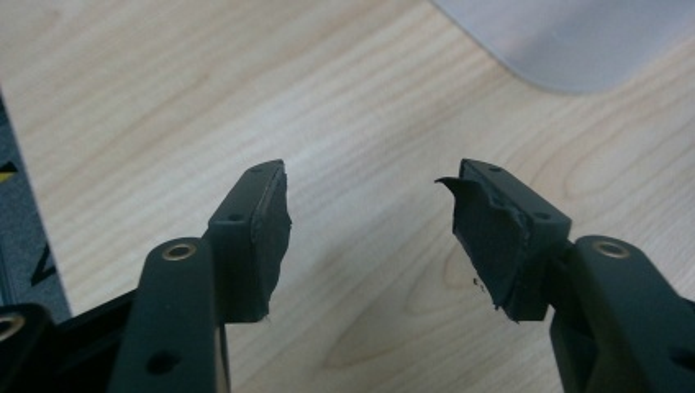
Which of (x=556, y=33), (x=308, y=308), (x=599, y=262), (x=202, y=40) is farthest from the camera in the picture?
(x=202, y=40)

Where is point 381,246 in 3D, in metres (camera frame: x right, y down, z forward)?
(0.012, 0.018, 0.124)

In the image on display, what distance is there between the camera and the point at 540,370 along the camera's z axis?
0.105m

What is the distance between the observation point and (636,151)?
123mm

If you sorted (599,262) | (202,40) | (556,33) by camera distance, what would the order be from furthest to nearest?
(202,40) → (556,33) → (599,262)

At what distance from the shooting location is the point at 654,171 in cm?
12.0

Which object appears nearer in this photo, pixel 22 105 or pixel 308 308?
pixel 308 308

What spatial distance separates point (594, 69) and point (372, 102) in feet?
0.278

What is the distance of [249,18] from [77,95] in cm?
8.8

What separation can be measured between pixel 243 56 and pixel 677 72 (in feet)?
0.564

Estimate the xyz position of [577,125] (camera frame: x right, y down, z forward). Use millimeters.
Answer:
(85, -26, 128)

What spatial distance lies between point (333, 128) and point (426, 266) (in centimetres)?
6.4

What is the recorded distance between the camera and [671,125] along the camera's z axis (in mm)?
124

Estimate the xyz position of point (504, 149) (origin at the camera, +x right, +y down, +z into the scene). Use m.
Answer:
(0.058, -0.017, 0.129)

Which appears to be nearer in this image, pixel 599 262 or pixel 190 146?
pixel 599 262

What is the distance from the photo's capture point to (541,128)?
0.426 ft

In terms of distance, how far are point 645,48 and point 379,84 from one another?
101 mm

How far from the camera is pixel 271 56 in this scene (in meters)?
0.157

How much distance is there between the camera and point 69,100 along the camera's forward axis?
0.164m

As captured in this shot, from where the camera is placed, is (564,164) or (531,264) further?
(564,164)

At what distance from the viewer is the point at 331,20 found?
0.159 metres

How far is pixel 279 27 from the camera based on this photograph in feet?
0.532
